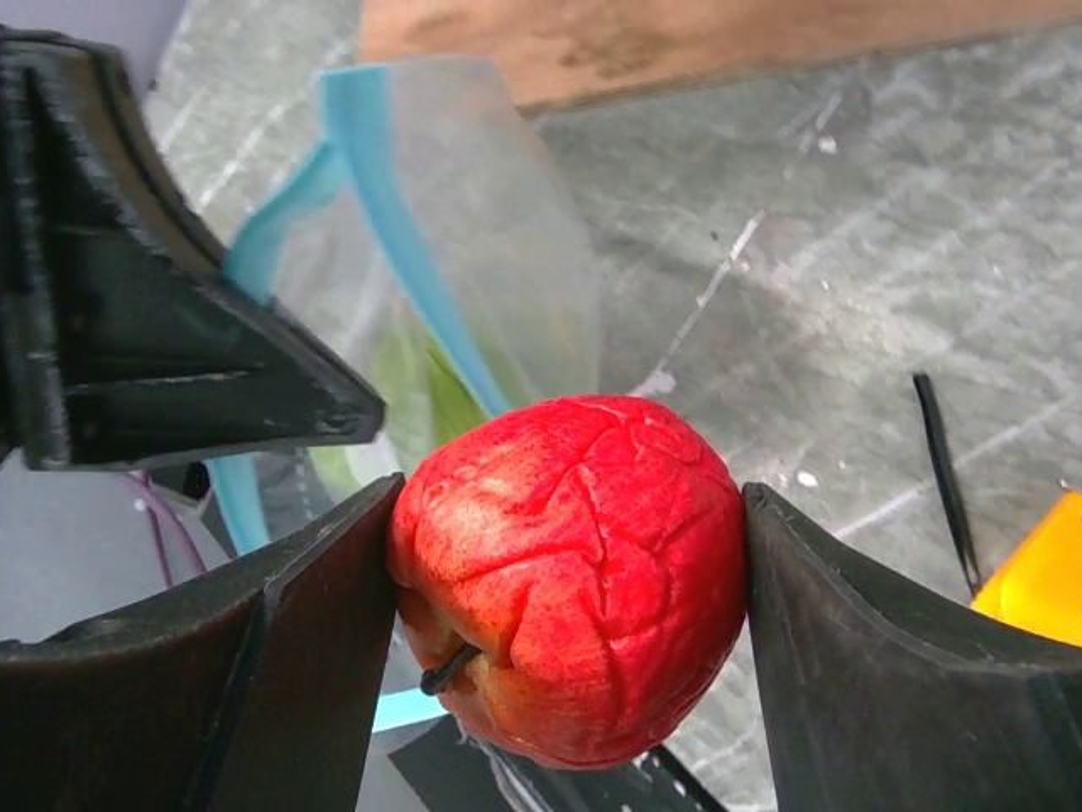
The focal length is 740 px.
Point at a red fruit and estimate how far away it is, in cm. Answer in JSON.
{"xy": [570, 557], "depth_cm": 11.0}
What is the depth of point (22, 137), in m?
0.15
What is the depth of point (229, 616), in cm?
7.8
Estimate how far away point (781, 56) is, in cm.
31.7
